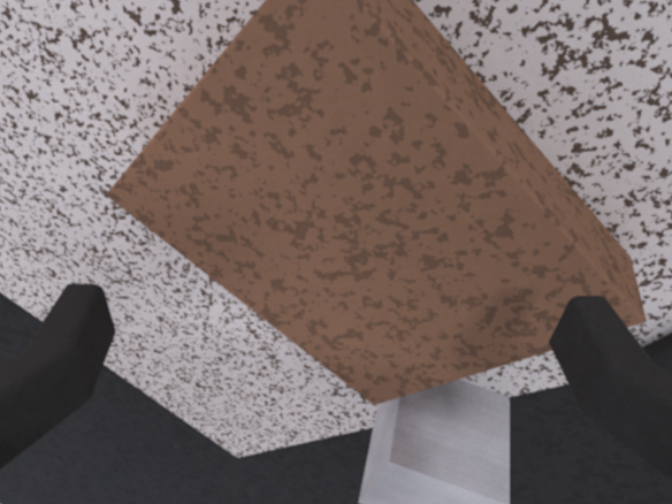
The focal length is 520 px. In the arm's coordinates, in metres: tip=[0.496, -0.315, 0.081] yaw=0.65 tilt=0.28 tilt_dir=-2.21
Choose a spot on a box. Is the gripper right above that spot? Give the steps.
Box: at (372, 193)
Spot straight below the gripper: (362, 228)
Gap right in the image ≈ 0.000 m
Gap up in the image ≈ 0.012 m
Image right, in the arm's axes = (cos(yaw), sin(yaw)) = (cos(0.65), sin(0.65)) = (0.796, 0.605)
Image up, in the arm's axes = (-sin(yaw), cos(yaw)) = (-0.605, 0.796)
Move = gap right × image right + gap up × image up = 0.000 × (0.796, 0.605) + 0.012 × (-0.605, 0.796) = (-0.007, 0.010) m
New position = tip + move = (0.496, -0.315) + (-0.007, 0.010) = (0.489, -0.305) m
Length of the move = √((-0.007)² + 0.010²) = 0.012 m
Lined up (within 0.02 m)? 0.012 < 0.02, so yes
